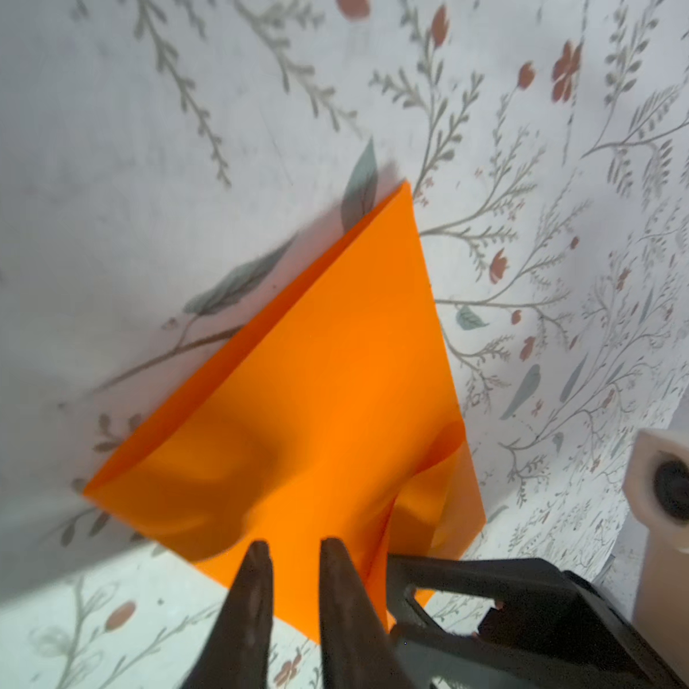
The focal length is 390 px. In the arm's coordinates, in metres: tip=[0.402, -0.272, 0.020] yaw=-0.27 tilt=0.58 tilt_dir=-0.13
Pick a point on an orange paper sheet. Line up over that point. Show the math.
Orange paper sheet: at (307, 441)
Spot straight below the gripper: (262, 516)
Error right in the image ≈ 0.014 m
Error up in the image ≈ 0.018 m
Image right, in the arm's axes = (cos(yaw), sin(yaw)) = (cos(-0.27), sin(-0.27)) = (0.964, -0.267)
Image up, in the arm's axes = (-sin(yaw), cos(yaw)) = (0.267, 0.964)
Move = error right · image right + error up · image up = 0.014 · (0.964, -0.267) + 0.018 · (0.267, 0.964) = (0.018, 0.014) m
Target = tip + move = (0.402, -0.272) + (0.018, 0.014) = (0.420, -0.258) m
Distance to move = √(0.018² + 0.014²) = 0.023 m
Lined up already (within 0.02 m)? 0.023 ≥ 0.02, so no
